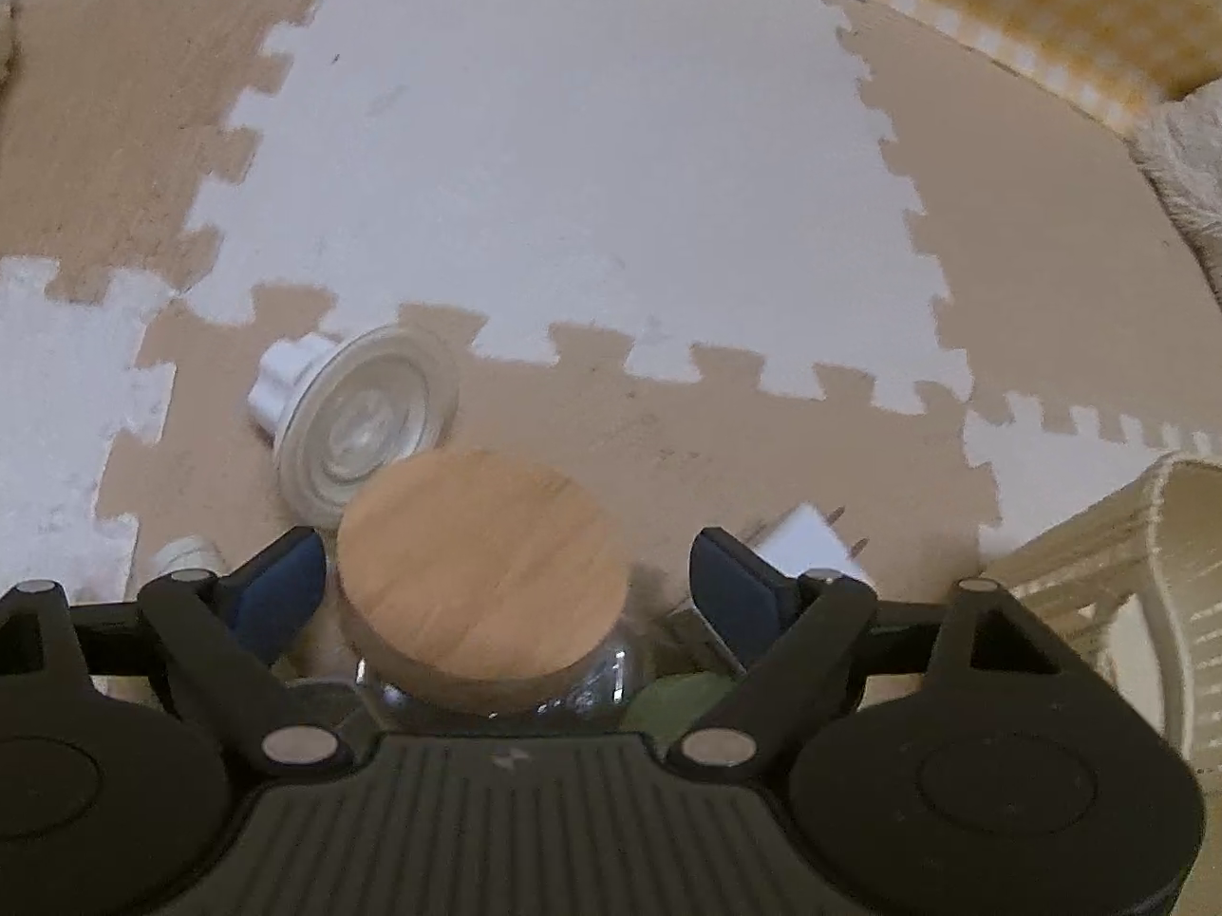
Determine the physical width of the round wooden lid at column 479, row 580. Give it in millimetres. Answer in a sentence. The width across the round wooden lid at column 479, row 580 works out to 54 mm.
Which one is deeper in the image, the round wooden lid at column 479, row 580 or the white charger block at column 811, row 541? Answer in a sentence. Of the white charger block at column 811, row 541 and the round wooden lid at column 479, row 580, the more distant from the viewpoint is the white charger block.
Distance between the round wooden lid at column 479, row 580 and the white bulb-like lamp at column 364, row 423 please
Give it in millimetres. Answer in a sentence. The straight-line distance between the round wooden lid at column 479, row 580 and the white bulb-like lamp at column 364, row 423 is 55 mm.
Find the distance between the white bulb-like lamp at column 364, row 423 and the camera. Give it in millimetres. Answer in a sentence. In this image, the depth of the white bulb-like lamp at column 364, row 423 is roughly 168 mm.
